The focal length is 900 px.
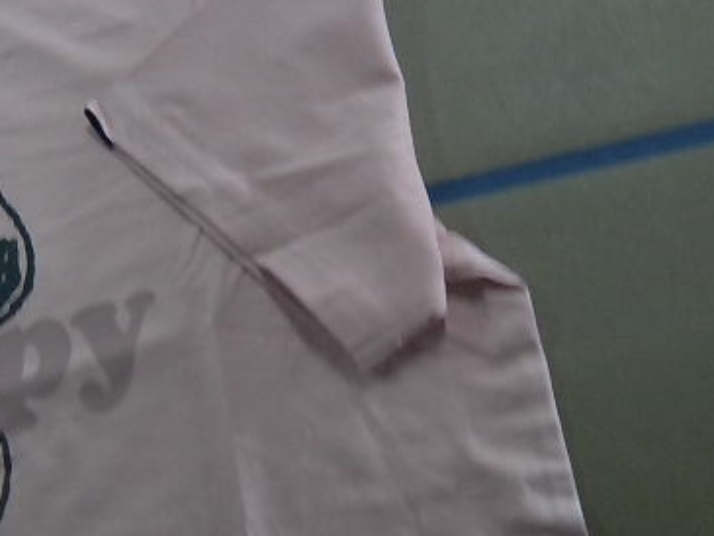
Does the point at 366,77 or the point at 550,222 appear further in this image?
the point at 366,77

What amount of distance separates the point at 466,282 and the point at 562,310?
3.6cm

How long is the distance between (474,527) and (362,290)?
0.10 m

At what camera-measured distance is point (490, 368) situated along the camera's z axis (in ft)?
1.06

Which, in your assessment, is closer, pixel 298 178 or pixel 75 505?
pixel 75 505

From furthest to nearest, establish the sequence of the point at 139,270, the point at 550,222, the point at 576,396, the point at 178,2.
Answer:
the point at 178,2
the point at 139,270
the point at 550,222
the point at 576,396

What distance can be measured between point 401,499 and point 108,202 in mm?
173

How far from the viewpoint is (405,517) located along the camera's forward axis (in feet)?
1.02

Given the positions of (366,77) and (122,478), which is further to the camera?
(366,77)

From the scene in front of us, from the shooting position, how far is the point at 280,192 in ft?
1.20

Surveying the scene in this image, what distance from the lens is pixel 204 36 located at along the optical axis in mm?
397

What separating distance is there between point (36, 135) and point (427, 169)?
6.80 inches

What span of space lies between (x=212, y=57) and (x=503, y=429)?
201 mm

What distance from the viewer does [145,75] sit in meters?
0.40

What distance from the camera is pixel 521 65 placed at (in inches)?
14.41

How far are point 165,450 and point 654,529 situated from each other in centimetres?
17.5

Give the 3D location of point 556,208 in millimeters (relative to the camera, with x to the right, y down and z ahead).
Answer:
(75, -22, 342)

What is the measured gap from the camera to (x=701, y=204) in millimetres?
333

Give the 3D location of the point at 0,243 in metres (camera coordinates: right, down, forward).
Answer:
(-0.149, -0.010, 0.377)

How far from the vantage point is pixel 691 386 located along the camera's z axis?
0.31 meters

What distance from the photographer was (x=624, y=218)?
0.34 meters

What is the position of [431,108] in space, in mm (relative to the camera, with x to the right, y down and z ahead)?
(30, -64, 366)

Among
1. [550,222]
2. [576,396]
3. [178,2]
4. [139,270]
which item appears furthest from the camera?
[178,2]
